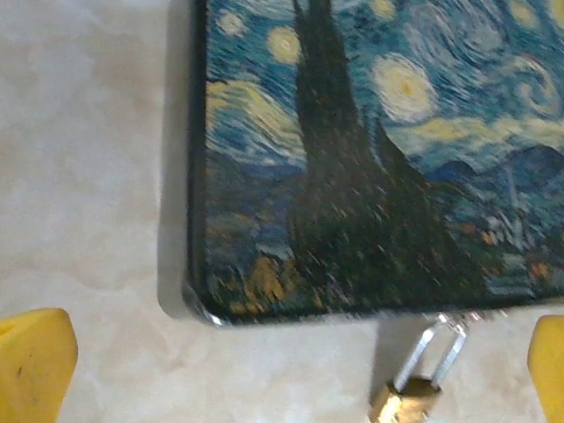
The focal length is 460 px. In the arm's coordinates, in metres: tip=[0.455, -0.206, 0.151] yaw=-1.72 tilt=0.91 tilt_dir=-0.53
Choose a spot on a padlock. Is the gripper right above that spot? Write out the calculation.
Padlock: at (403, 403)
Going straight down, the gripper lands at: (173, 341)
Offset right in the picture ≈ 0.106 m
Offset up in the picture ≈ -0.027 m
Picture right, in the arm's axes = (cos(yaw), sin(yaw)) = (cos(-1.72), sin(-1.72)) = (-0.149, -0.989)
Picture up, in the arm's axes = (-sin(yaw), cos(yaw)) = (0.989, -0.149)
Move = offset right × picture right + offset up × picture up = 0.106 × (-0.149, -0.989) + (-0.027) × (0.989, -0.149) = (-0.042, -0.101) m
New position = tip + move = (0.455, -0.206) + (-0.042, -0.101) = (0.413, -0.307) m
Length of the move = √((-0.042)² + (-0.101)²) = 0.109 m
Lined up (within 0.02 m)? 0.109 ≥ 0.02, so no
